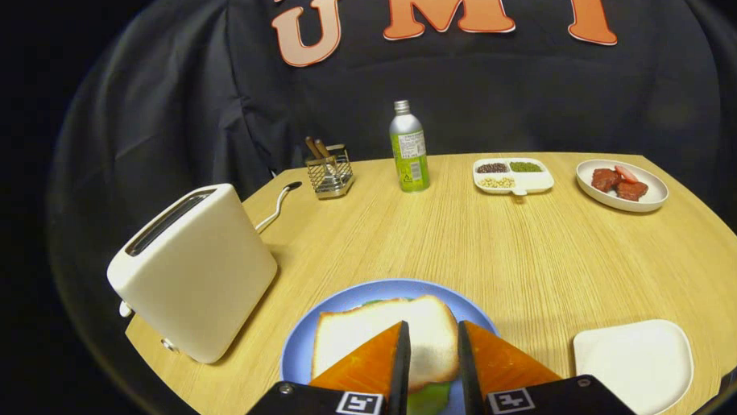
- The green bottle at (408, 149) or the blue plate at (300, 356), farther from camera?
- The green bottle.
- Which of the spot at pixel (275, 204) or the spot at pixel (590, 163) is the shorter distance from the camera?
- It's the spot at pixel (590, 163).
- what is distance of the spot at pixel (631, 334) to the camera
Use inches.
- Estimated at 4.9 in.
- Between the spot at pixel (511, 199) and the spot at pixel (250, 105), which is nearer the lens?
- the spot at pixel (511, 199)
